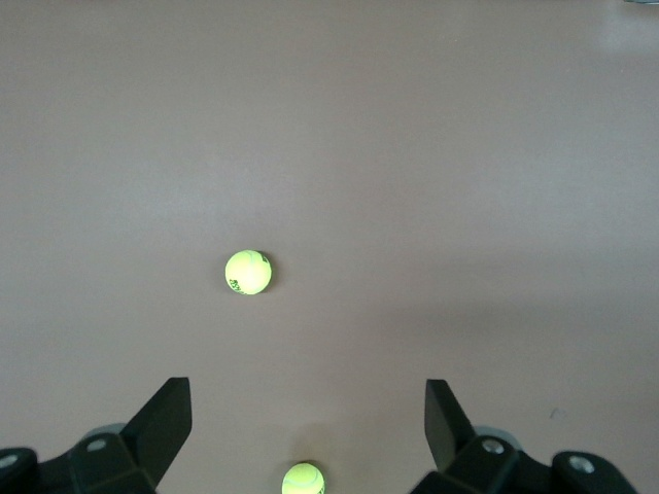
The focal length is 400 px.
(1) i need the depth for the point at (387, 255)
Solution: Around 0.636 m.
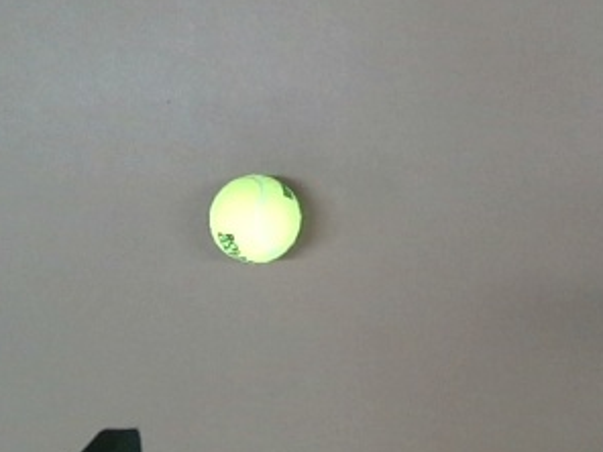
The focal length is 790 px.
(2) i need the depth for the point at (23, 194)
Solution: Around 0.683 m.
